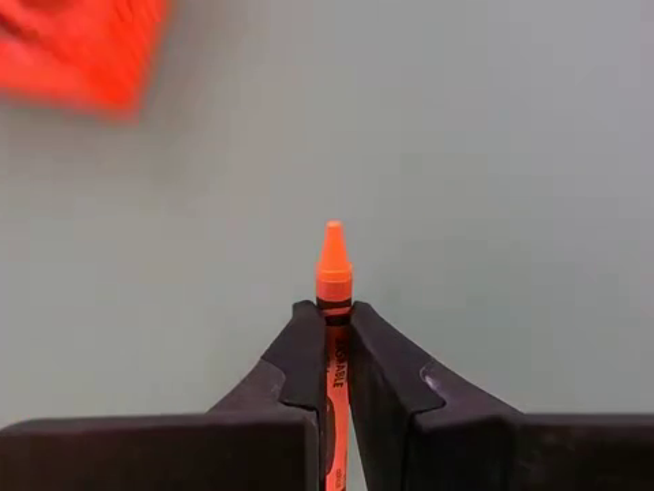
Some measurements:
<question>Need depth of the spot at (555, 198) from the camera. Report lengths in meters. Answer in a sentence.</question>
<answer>The z-distance from the camera to the spot at (555, 198) is 0.174m.</answer>
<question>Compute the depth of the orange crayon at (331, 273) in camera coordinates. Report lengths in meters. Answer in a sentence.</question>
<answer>From where the picture was taken, the orange crayon at (331, 273) is about 0.097m away.</answer>
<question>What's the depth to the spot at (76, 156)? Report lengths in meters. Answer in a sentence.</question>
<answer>From the look of it, the spot at (76, 156) is 0.182m from the camera.</answer>
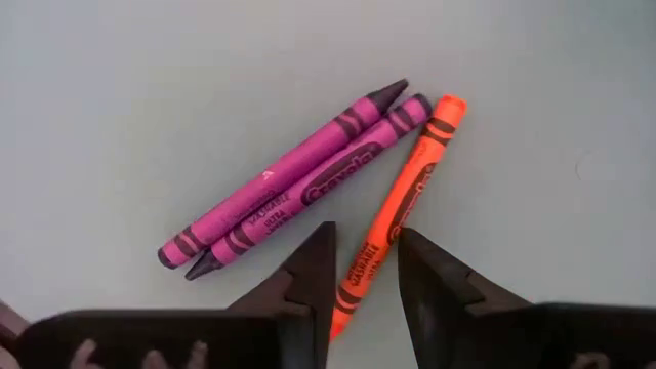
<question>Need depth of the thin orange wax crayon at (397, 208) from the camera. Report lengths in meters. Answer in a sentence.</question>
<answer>The z-distance from the camera to the thin orange wax crayon at (397, 208) is 0.101m.</answer>
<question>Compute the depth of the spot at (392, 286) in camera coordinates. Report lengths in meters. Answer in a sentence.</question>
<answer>From where the picture was taken, the spot at (392, 286) is about 0.110m away.</answer>
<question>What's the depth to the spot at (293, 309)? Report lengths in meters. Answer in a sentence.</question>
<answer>From the look of it, the spot at (293, 309) is 0.059m from the camera.</answer>
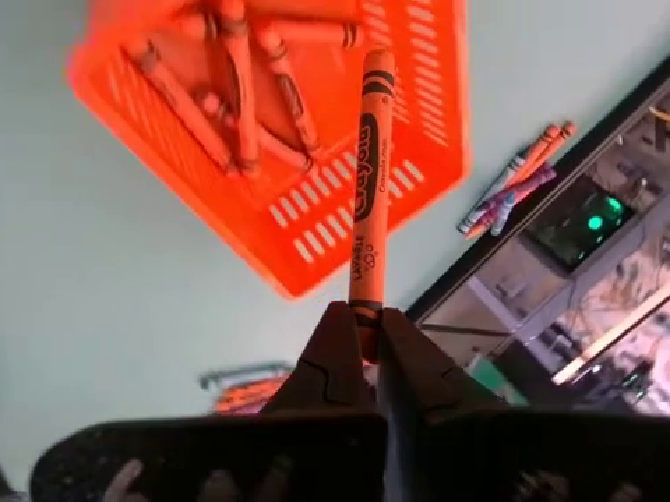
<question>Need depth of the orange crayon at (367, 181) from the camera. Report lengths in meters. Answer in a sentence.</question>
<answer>The z-distance from the camera to the orange crayon at (367, 181) is 0.109m.</answer>
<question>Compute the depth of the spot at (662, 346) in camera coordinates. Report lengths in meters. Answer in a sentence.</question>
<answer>From where the picture was taken, the spot at (662, 346) is about 2.727m away.</answer>
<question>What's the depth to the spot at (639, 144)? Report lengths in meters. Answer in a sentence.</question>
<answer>From the look of it, the spot at (639, 144) is 2.537m from the camera.</answer>
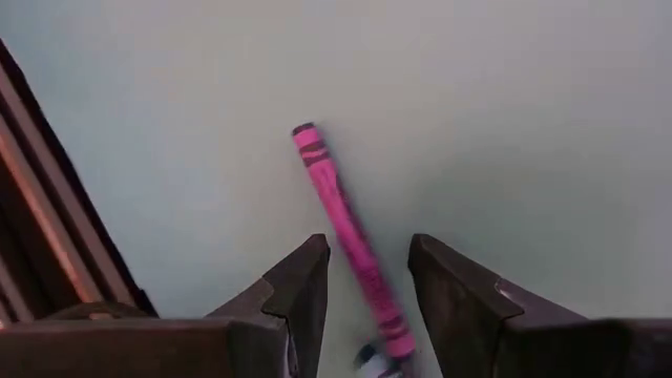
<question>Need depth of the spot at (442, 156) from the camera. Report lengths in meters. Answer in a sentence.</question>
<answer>The z-distance from the camera to the spot at (442, 156) is 0.100m.</answer>
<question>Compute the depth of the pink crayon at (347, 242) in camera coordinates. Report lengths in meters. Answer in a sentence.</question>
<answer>From where the picture was taken, the pink crayon at (347, 242) is about 0.105m away.</answer>
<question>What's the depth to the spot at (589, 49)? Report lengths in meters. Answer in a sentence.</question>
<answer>From the look of it, the spot at (589, 49) is 0.088m from the camera.</answer>
